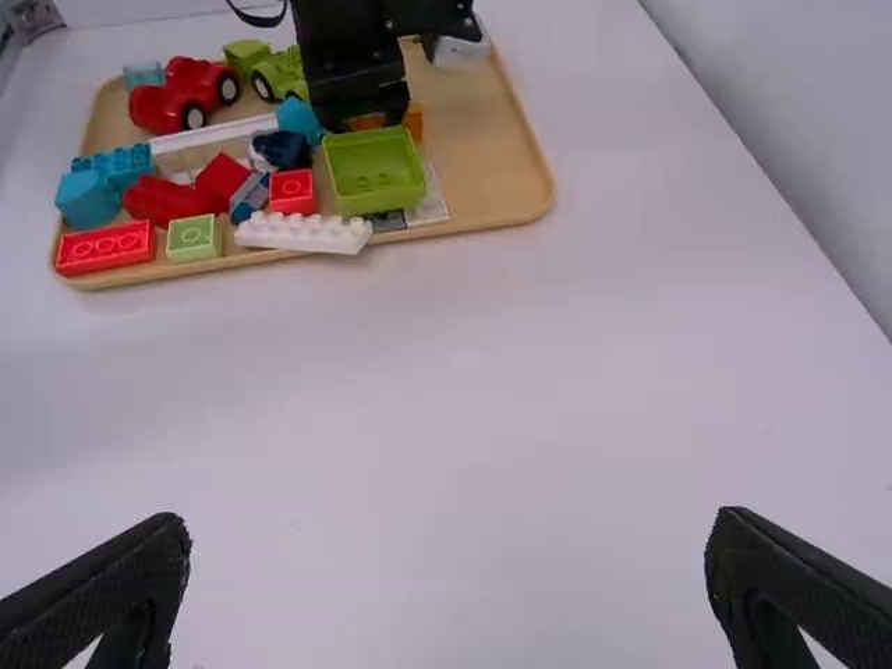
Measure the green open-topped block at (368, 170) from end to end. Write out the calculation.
Physical span ≈ 6.6 cm
Edge pixels: (331, 176), (419, 163)
Apparent span = √((419 - 331)² + (176 - 163)²) = 89 px
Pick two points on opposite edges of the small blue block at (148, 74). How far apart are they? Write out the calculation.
Physical span ≈ 3.7 cm
Edge pixels: (124, 78), (163, 72)
Apparent span = √((163 - 124)² + (78 - 72)²) = 39 px
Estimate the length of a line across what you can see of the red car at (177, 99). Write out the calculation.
Physical span ≈ 9.2 cm
Edge pixels: (142, 127), (224, 64)
Apparent span = √((224 - 142)² + (127 - 64)²) = 103 px
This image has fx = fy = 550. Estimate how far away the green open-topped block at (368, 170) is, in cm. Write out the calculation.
Depth = focal length × physical span / apparent span = 550 × 6.6 / 89 = 40.8 cm
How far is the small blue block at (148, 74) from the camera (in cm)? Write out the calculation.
Depth = focal length × physical span / apparent span = 550 × 3.7 / 39 = 52.2 cm
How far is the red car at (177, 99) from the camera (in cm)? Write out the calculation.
Depth = focal length × physical span / apparent span = 550 × 9.2 / 103 = 49.1 cm
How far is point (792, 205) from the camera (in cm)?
45.2
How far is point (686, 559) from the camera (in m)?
0.285
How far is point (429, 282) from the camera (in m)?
0.390
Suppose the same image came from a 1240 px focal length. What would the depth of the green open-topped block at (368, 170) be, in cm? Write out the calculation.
Depth = focal length × physical span / apparent span = 1240 × 6.6 / 89 = 92.0 cm
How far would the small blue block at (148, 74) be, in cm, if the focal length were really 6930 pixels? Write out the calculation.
Depth = focal length × physical span / apparent span = 6930 × 3.7 / 39 = 657.5 cm
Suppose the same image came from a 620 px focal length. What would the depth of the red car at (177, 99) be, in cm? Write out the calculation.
Depth = focal length × physical span / apparent span = 620 × 9.2 / 103 = 55.4 cm
